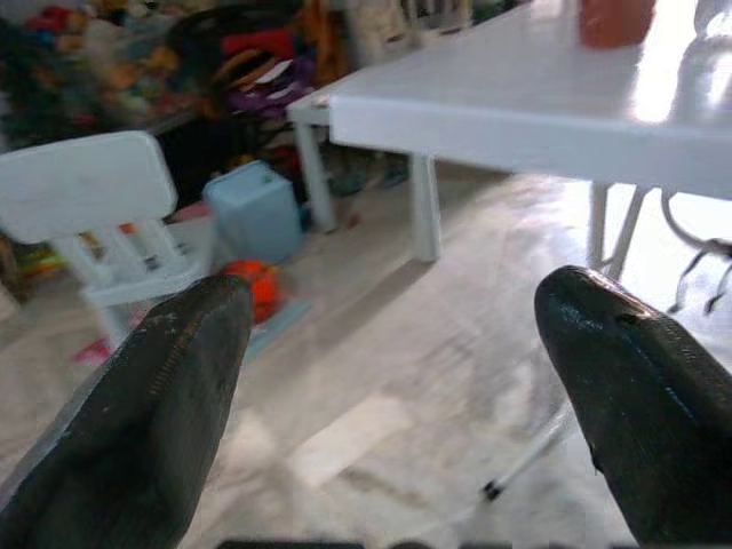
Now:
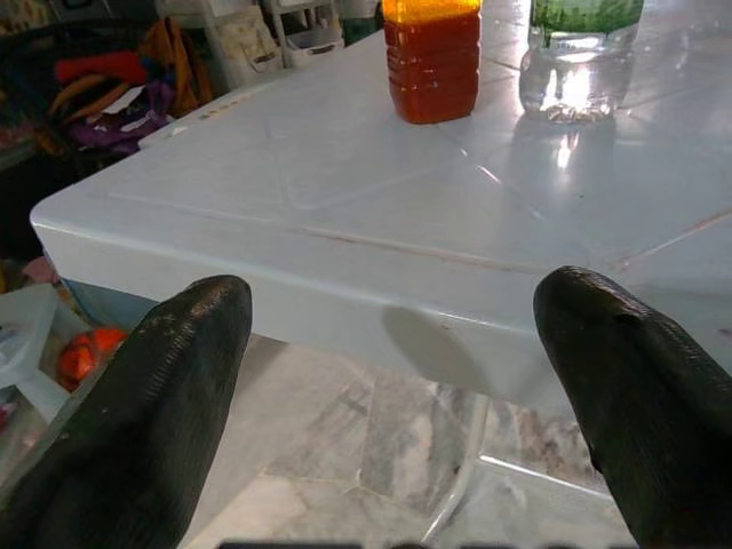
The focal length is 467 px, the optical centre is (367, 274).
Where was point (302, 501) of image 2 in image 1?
[412, 417]
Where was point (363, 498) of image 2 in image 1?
[466, 422]
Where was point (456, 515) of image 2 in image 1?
[551, 448]
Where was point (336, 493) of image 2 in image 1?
[442, 416]
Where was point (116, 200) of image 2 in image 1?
[383, 91]
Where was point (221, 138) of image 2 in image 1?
[438, 63]
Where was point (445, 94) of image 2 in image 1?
[624, 26]
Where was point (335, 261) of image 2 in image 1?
[562, 111]
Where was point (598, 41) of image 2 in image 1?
out of view
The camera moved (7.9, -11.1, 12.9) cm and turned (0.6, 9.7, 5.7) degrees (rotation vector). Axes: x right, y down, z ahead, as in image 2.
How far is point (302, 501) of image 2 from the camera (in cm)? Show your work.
Match in image 1: (412, 417)
Lens distortion: small
Without the rotation = (412, 417) rotated by (-0.6, -9.7, -5.7) degrees = (347, 420)
Shift in y = 420 − 501 = -81 px
Pixels from centre = 420 − 274 = 146 px
Depth = (focal length × move down − pixels from centre × move ahead) ÷ shift = (467 × (-11.1) − 146 × 12.9) ÷ (-81) = (-5183.7 − 1883.4) ÷ (-81) = -7067.1 ÷ (-81) = 87.2 cm
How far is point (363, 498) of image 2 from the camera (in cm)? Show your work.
Match in image 1: (466, 422)
Lens distortion: small
Without the rotation = (466, 422) rotated by (-0.6, -9.7, -5.7) degrees = (400, 417)
Shift in y = 417 − 498 = -81 px
Pixels from centre = 417 − 274 = 143 px
Depth = (focal length × move down − pixels from centre × move ahead) ÷ shift = (467 × (-11.1) − 143 × 12.9) ÷ (-81) = (-5183.7 − 1844.7) ÷ (-81) = -7028.4 ÷ (-81) = 86.8 cm
